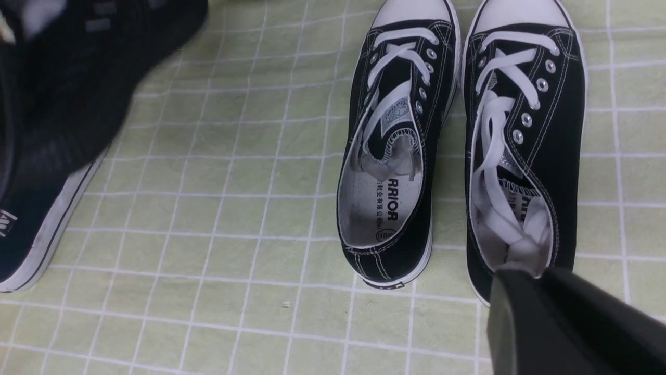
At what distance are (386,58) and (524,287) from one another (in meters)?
0.302

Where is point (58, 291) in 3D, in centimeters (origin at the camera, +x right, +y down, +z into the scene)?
(-28.2, 9.5, 47.0)

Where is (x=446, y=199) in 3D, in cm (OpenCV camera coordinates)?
(8.4, 0.3, 38.5)

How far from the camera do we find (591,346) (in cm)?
8.1

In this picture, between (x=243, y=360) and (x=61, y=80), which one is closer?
(x=61, y=80)

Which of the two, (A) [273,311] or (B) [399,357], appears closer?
(B) [399,357]

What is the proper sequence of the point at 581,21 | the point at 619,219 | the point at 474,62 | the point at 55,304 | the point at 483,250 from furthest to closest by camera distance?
the point at 55,304, the point at 581,21, the point at 474,62, the point at 619,219, the point at 483,250

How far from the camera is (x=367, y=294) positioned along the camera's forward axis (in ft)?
1.227

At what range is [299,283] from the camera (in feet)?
1.296

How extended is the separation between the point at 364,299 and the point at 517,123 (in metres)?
0.173

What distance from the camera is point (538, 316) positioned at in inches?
3.46

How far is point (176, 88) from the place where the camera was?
528 mm

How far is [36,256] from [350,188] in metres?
0.334

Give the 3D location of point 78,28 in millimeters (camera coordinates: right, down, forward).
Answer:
(-174, -110, 312)

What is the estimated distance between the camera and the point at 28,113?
0.290m

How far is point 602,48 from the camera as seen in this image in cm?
39.5

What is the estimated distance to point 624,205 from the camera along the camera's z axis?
0.343 metres

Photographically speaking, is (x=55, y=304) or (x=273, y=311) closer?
(x=273, y=311)

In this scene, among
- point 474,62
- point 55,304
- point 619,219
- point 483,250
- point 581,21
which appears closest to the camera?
point 483,250

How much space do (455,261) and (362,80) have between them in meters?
0.165

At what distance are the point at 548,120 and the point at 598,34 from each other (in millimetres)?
129

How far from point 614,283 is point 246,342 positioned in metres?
0.280

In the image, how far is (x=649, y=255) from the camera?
32.6cm
